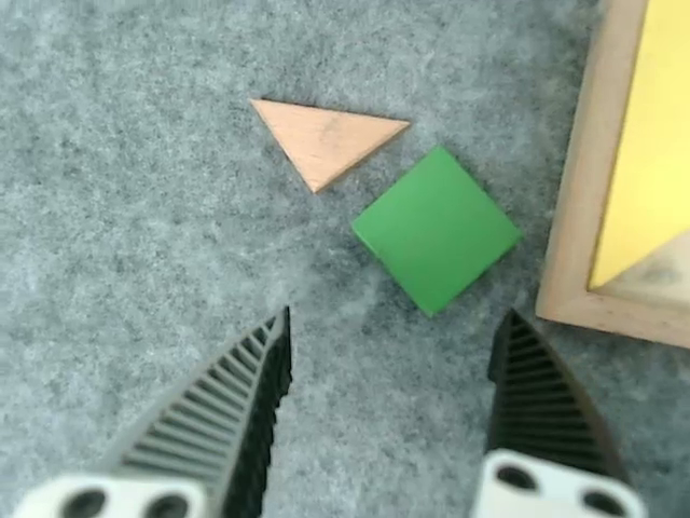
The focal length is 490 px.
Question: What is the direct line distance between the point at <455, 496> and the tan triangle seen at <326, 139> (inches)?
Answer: 5 inches

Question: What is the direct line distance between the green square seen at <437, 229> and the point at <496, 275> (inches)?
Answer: 1 inch

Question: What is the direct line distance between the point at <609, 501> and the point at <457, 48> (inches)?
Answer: 5 inches

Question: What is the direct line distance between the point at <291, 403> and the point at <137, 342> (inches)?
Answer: 2 inches

